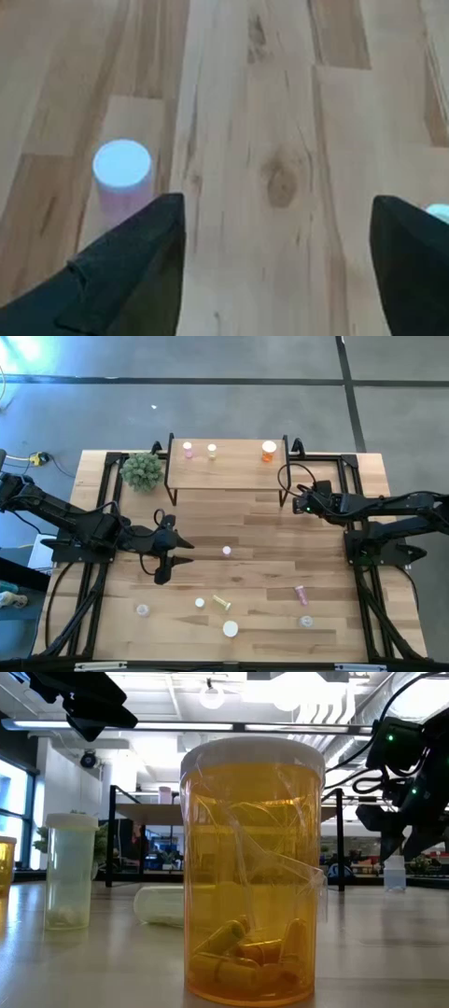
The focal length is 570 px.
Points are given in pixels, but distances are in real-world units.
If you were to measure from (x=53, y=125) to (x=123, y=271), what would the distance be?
28.9cm

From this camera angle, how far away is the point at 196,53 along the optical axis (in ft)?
1.274

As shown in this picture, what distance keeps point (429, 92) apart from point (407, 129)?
0.040 metres

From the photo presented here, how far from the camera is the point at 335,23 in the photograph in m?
0.418

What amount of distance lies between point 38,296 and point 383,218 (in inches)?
2.34

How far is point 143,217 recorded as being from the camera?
0.308ft

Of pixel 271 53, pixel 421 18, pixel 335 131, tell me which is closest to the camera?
pixel 335 131

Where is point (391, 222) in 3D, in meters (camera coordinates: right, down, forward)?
(0.028, 0.009, 0.096)

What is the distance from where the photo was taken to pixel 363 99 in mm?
377

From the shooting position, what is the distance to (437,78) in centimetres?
39.4

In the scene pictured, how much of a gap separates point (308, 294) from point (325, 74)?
15.9cm

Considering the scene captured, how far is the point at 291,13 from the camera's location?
420 mm

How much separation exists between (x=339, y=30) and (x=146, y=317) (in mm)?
369

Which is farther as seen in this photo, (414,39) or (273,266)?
(414,39)

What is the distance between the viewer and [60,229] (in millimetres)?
308

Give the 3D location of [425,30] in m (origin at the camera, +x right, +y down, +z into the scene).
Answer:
(0.152, -0.104, 0.420)

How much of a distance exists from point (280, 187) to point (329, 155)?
40 mm

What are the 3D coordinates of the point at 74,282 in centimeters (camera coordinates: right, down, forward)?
(-1.8, 1.4, 7.1)

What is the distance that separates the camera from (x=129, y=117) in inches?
13.90

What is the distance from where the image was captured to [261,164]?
13.45 inches

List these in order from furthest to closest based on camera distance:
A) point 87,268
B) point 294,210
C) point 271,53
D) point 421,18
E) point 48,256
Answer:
point 421,18 > point 271,53 > point 294,210 > point 48,256 > point 87,268

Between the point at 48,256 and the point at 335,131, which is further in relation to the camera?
the point at 335,131
